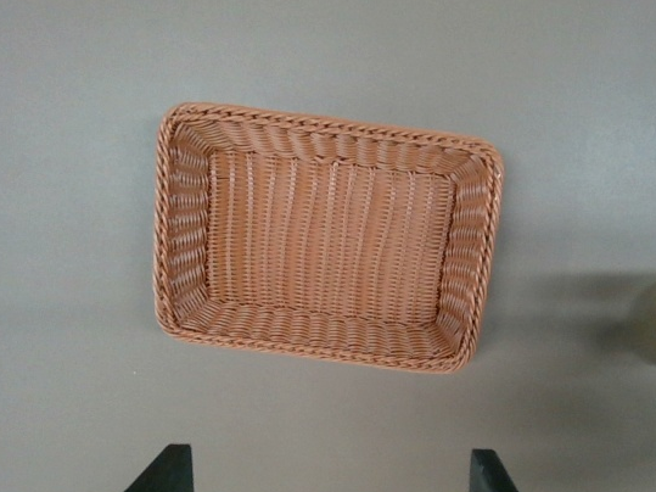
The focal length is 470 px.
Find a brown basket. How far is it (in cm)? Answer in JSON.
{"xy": [318, 236], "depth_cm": 53.7}
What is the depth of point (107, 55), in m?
0.497
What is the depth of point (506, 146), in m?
0.510
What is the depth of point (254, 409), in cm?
57.8
